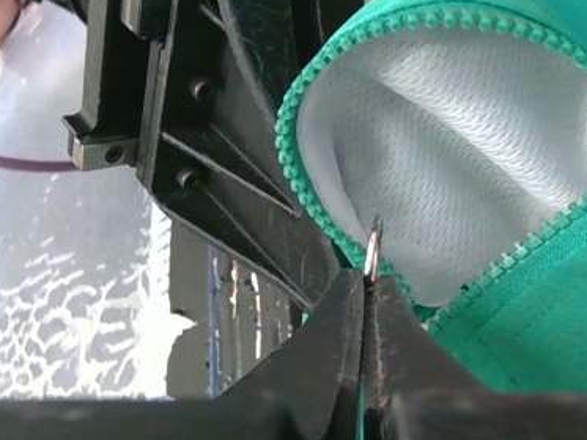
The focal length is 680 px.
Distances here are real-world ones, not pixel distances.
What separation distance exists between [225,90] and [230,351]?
0.213 meters

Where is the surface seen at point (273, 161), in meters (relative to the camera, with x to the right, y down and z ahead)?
(-0.005, -0.016, 0.187)

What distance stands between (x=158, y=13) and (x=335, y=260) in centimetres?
8.0

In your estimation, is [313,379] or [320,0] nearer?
[313,379]

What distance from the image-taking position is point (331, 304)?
0.393ft

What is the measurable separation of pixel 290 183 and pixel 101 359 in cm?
33.6

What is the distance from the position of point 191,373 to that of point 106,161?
0.705 feet

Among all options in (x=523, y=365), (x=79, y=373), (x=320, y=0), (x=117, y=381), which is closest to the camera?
(x=523, y=365)

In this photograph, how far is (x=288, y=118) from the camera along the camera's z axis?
15.9 centimetres

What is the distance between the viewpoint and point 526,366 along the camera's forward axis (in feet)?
0.413

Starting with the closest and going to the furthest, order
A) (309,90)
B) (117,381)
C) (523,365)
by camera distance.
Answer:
(523,365) < (309,90) < (117,381)

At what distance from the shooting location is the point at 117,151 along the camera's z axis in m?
0.214

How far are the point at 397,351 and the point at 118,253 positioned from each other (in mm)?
428

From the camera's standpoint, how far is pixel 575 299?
12.4cm

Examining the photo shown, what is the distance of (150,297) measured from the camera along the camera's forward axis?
45.3 centimetres

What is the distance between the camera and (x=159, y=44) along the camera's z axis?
19.1cm

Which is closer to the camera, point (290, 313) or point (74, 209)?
point (290, 313)

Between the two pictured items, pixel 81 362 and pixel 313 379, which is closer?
pixel 313 379

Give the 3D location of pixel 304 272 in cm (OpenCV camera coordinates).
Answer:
(0.4, 1.4, 18.7)

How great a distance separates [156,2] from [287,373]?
0.123 m

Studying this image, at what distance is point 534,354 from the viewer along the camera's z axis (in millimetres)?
126

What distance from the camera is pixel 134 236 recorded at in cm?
49.3

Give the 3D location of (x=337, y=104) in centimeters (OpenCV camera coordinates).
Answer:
(1.0, -2.5, 14.7)
